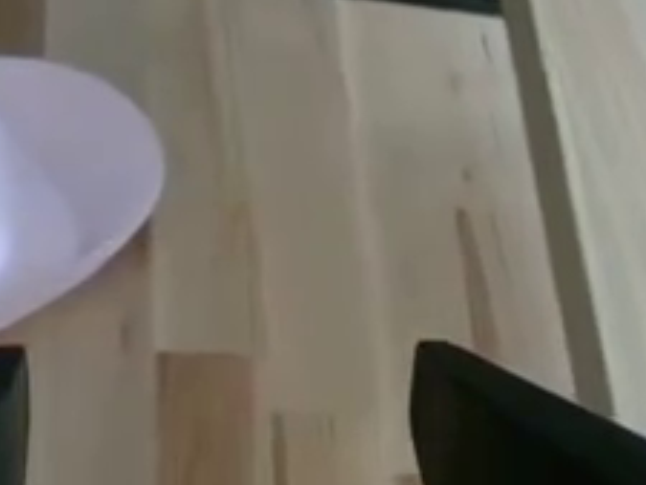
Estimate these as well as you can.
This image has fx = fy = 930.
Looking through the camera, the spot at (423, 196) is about 16.4 inches away.
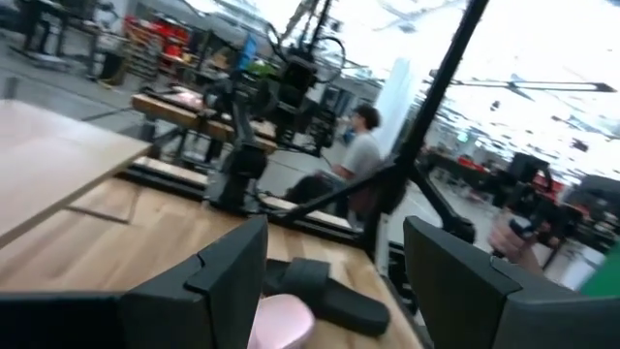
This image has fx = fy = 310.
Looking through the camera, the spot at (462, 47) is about 28.4 inches away.
